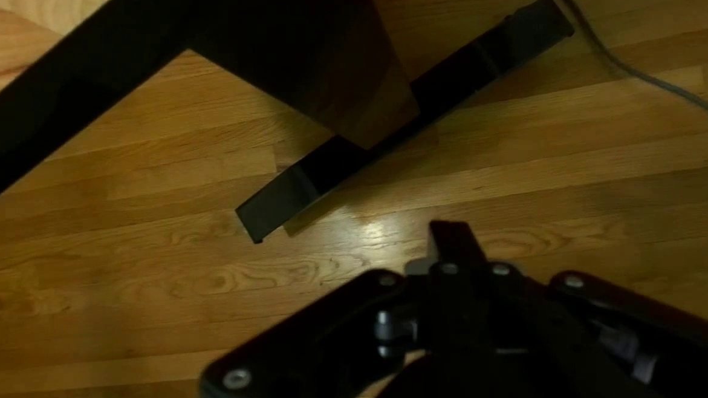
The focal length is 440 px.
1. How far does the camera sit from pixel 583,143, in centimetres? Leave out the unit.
77.3
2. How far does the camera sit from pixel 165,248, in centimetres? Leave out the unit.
92.1
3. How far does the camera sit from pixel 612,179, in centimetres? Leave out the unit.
76.3
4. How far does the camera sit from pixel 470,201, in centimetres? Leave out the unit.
81.0
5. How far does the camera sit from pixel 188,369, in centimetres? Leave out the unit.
90.0
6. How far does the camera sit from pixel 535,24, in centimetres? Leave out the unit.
69.2
